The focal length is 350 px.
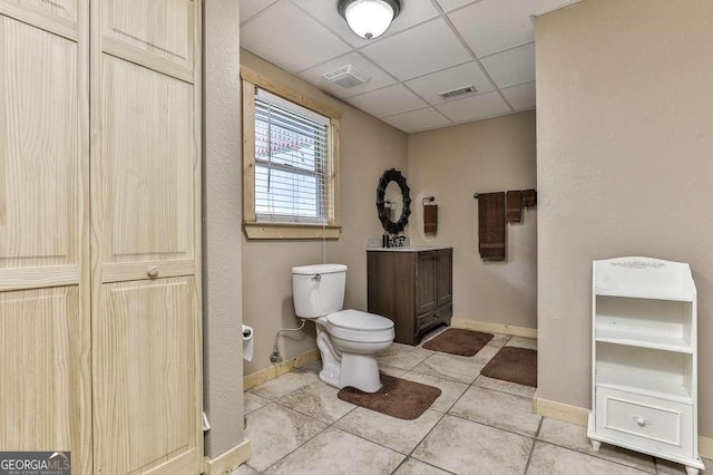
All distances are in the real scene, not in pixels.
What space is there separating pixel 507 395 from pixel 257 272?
1.88 meters

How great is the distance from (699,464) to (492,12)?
240cm

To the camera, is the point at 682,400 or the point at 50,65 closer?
the point at 50,65

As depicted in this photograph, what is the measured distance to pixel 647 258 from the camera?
5.68 ft

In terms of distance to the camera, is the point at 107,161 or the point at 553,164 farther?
the point at 553,164

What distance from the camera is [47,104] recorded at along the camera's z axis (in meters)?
1.11

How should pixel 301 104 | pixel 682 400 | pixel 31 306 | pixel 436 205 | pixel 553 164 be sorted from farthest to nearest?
pixel 436 205 → pixel 301 104 → pixel 553 164 → pixel 682 400 → pixel 31 306

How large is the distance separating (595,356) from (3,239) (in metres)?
2.44

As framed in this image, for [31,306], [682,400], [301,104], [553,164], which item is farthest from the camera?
[301,104]

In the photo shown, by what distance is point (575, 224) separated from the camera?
1.95m

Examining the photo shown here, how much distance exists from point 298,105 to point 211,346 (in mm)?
1975

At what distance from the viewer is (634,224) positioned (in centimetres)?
181

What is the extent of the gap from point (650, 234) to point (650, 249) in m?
0.07

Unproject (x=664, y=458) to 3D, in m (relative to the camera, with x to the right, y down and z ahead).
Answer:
(1.37, 0.99, 1.57)

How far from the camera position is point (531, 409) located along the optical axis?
2080 millimetres

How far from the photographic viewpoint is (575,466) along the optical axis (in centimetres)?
158

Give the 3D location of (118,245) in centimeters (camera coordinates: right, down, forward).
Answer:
(-86, 3, 127)

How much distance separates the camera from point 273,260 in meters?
2.62

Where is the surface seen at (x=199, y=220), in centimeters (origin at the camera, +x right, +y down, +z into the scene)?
(-67, -7, 150)

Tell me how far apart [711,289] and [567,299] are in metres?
0.59

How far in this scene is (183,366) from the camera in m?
1.44

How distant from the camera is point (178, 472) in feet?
4.67
